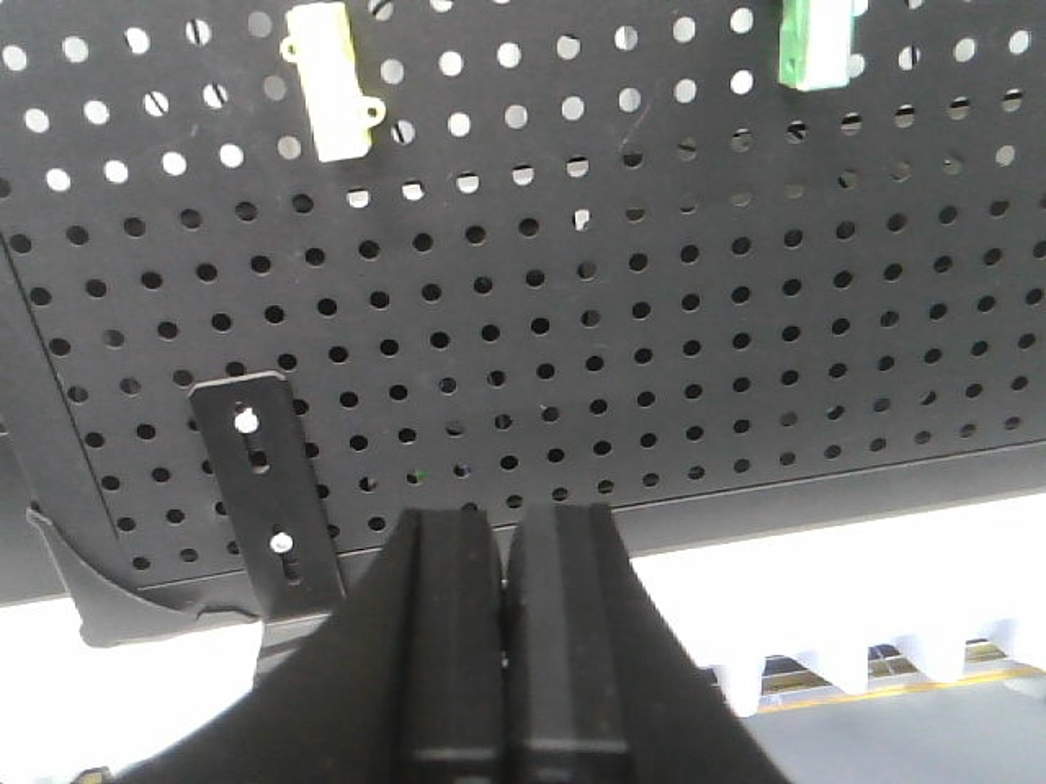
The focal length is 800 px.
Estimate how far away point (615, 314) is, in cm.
24.9
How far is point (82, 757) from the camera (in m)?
0.265
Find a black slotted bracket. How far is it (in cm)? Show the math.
Position in the image: (268, 481)
Opposite edges: (226, 509), (315, 483)
Size in the image = √((315 − 226)² + (509 − 483)²) = 93 px
True size ≈ 3.0 cm
Depth = focal length × true size / size in the image = 800 × 3.0 / 93 = 25.8 cm
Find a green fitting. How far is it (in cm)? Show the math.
Position in the image: (818, 43)
Opposite edges: (780, 45), (850, 45)
Size in the image = 850 − 780 = 70 px
True size ≈ 1.9 cm
Depth = focal length × true size / size in the image = 800 × 1.9 / 70 = 21.7 cm
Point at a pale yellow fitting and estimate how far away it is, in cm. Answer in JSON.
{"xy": [330, 80], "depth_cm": 20.1}
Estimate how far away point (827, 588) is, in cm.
27.9
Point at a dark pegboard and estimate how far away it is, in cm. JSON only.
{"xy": [652, 327], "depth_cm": 25.1}
